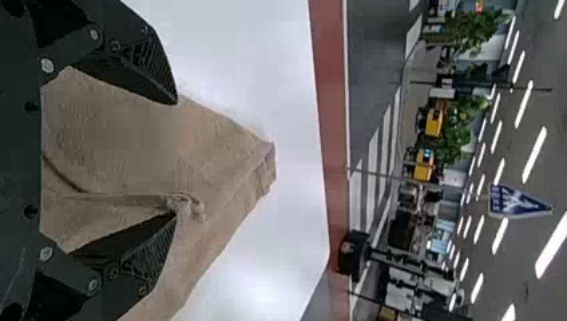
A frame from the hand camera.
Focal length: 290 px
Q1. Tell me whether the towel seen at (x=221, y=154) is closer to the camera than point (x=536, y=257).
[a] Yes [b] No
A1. a

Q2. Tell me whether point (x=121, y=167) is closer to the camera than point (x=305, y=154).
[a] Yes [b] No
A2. a

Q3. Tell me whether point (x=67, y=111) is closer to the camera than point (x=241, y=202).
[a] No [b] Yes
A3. b

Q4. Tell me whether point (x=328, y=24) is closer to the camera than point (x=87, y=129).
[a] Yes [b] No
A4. b

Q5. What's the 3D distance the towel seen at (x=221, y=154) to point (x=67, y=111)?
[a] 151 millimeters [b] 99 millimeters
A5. a

